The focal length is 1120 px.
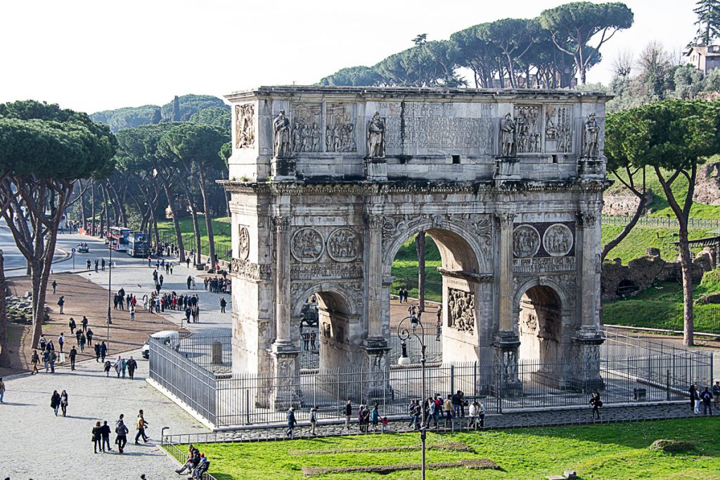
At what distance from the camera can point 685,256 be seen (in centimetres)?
5812

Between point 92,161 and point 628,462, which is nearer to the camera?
point 628,462

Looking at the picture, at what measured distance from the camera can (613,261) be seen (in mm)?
68188

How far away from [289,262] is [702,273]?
33.6 meters

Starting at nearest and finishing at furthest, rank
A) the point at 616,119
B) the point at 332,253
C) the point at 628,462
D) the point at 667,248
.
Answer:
the point at 628,462, the point at 332,253, the point at 616,119, the point at 667,248

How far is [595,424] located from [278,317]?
12.7 metres

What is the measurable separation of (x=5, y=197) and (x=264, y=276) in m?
24.8

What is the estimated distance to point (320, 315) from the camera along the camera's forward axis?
47312mm

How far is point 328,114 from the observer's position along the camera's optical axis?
143 ft

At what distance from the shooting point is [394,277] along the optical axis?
4559cm

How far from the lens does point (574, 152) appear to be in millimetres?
46875

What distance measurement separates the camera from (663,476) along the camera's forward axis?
3491cm

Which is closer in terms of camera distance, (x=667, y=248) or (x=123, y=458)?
(x=123, y=458)

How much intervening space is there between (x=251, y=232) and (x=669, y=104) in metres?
25.3

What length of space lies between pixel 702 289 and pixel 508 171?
1002 inches

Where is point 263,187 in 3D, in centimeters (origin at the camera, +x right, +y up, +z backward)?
(-366, 200, -4241)

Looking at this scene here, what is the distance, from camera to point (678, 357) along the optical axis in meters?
47.9

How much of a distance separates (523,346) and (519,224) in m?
7.02

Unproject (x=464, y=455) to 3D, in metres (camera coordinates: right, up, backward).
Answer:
(3.52, -7.28, -37.75)

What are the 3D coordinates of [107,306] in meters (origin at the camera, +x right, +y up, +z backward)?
(-16.67, -4.36, -73.81)

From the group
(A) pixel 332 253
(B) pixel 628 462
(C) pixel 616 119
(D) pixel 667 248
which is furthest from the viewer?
(D) pixel 667 248

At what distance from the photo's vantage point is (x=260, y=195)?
140ft

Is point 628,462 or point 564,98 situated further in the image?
point 564,98
